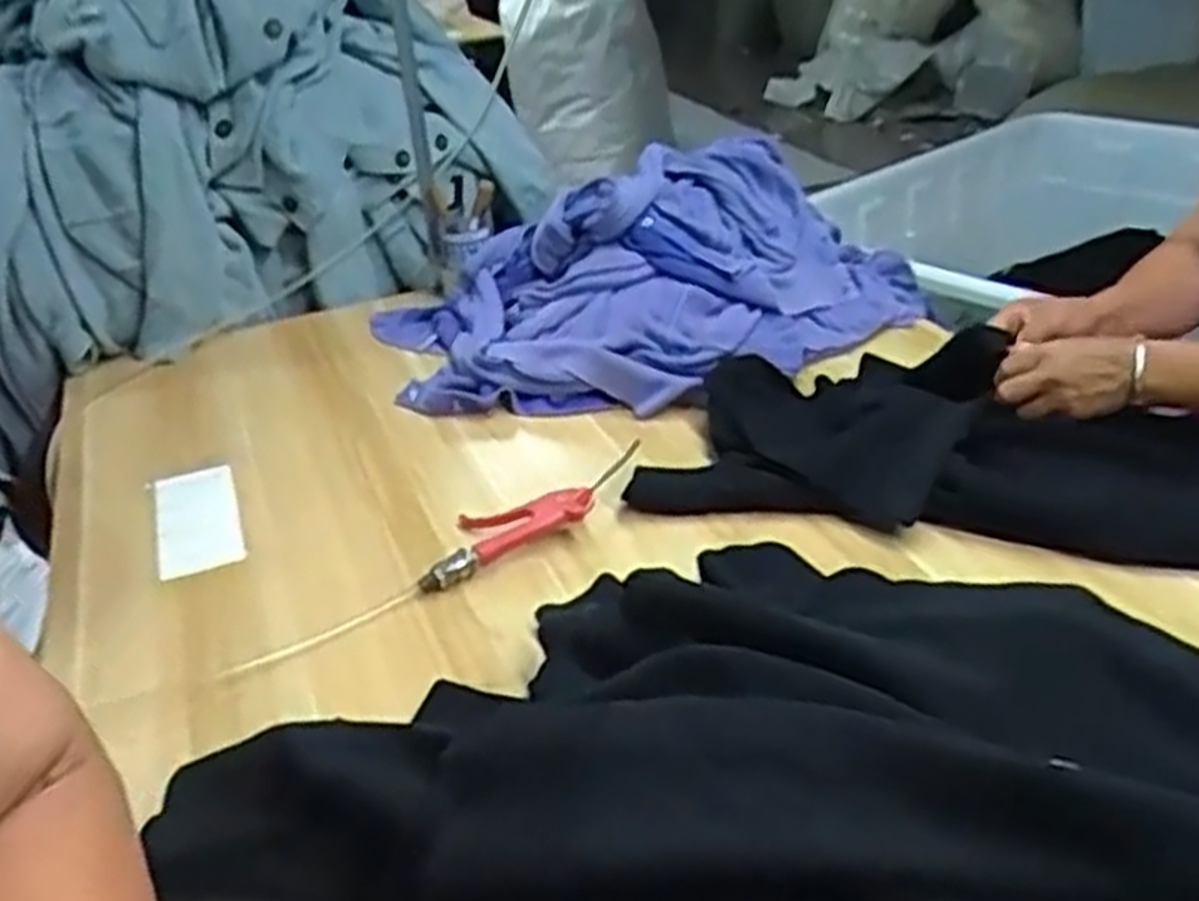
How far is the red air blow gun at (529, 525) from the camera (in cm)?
99.0
